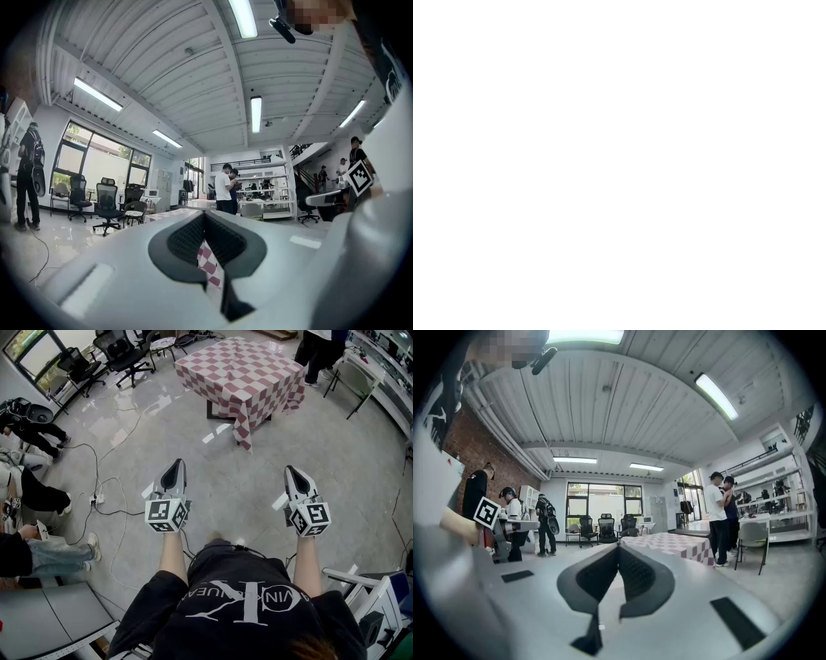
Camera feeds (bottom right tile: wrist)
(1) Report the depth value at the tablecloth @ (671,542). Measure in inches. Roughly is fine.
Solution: Close to 33 in.
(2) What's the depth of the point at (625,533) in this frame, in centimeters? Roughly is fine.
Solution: Around 281 cm.
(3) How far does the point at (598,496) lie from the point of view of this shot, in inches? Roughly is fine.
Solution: 170 in.
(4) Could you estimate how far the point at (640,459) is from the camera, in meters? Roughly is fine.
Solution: Close to 3.14 m.
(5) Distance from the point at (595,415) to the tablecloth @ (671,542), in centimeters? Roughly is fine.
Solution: About 235 cm apart.
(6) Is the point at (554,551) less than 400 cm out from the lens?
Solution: Yes
